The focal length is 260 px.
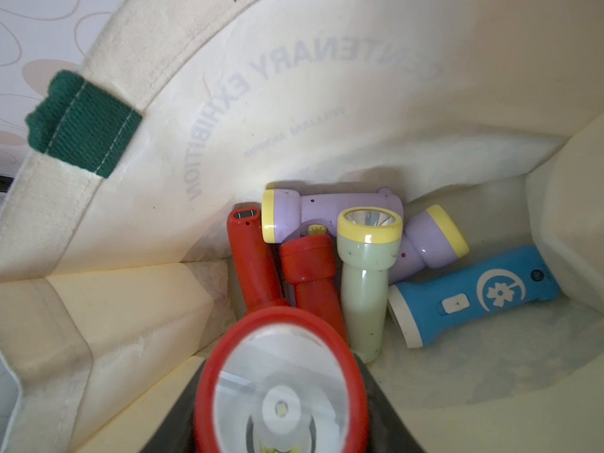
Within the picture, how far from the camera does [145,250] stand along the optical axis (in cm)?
18.5

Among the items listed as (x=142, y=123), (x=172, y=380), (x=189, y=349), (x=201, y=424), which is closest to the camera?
(x=201, y=424)

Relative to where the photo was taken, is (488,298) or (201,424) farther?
(488,298)

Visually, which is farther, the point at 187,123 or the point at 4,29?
the point at 4,29

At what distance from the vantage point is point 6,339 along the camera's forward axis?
4.15 inches

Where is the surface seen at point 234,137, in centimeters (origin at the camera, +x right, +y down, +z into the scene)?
(-4.7, -5.6, 17.0)

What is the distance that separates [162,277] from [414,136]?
219 millimetres

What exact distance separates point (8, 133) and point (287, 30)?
554 mm

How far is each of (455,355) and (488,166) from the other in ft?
0.46

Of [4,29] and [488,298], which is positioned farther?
[4,29]

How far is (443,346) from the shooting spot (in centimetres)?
21.2

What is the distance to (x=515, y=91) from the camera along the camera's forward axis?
0.442ft

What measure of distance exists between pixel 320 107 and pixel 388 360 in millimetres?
192

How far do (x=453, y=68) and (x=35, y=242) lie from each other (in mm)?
224

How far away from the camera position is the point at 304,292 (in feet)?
0.69

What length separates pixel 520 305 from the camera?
212 millimetres

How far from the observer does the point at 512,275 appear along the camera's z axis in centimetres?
20.3

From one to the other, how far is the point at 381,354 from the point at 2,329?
0.794 ft

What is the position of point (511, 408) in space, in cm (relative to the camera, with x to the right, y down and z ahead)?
(11.5, 9.4, 15.3)

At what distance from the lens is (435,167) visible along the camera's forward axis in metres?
0.22

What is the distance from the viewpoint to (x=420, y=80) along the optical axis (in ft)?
0.47

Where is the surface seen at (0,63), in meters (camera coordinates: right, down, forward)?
(-0.346, -0.174, 0.264)

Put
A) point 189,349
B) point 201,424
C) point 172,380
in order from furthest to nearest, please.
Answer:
1. point 189,349
2. point 172,380
3. point 201,424
